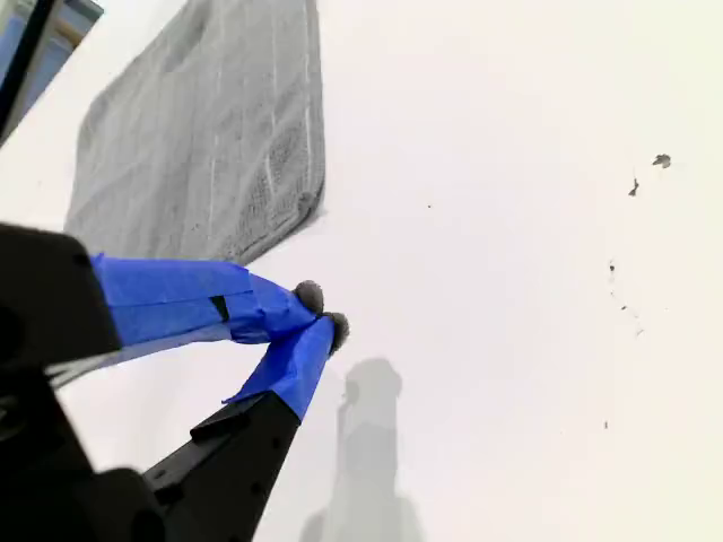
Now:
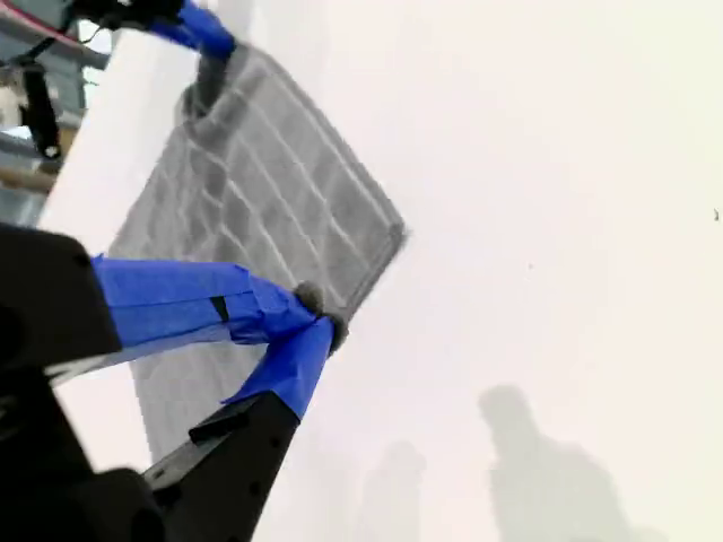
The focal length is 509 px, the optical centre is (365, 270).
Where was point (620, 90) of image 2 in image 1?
[592, 49]
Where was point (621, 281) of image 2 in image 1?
[502, 257]
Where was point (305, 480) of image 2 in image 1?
[142, 382]
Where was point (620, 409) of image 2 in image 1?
[440, 396]
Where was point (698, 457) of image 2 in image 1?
[494, 478]
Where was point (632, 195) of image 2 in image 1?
[553, 166]
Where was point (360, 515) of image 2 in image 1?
[170, 433]
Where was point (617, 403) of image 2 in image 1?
[440, 389]
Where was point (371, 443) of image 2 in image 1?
[209, 361]
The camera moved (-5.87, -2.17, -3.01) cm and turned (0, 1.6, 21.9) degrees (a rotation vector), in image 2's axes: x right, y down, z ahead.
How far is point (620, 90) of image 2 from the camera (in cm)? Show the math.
Same point in image 1: (592, 49)
Lens distortion: small
Without the rotation = (592, 49) rotated by (0, -1.6, -21.9) degrees = (478, -14)
Parallax in x = 478 - 620 = -142 px
Pixels from centre = 478 - 365 = 113 px
Depth = (focal length * move right - pixels from centre * move ahead) / parallax = (509 * (-5.87) - 113 * (-3.01)) / (-142) = (-2987.83 - (-340.13)) / (-142) = -2647.7 / (-142) = 18.6 cm
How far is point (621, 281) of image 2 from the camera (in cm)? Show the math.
Same point in image 1: (502, 257)
Lens distortion: small
Without the rotation = (502, 257) rotated by (0, -1.6, -21.9) degrees = (473, 210)
Parallax in x = 473 - 621 = -148 px
Pixels from centre = 473 - 365 = 108 px
Depth = (focal length * move right - pixels from centre * move ahead) / parallax = (509 * (-5.87) - 108 * (-3.01)) / (-148) = (-2987.83 - (-325.08)) / (-148) = -2662.75 / (-148) = 18.0 cm
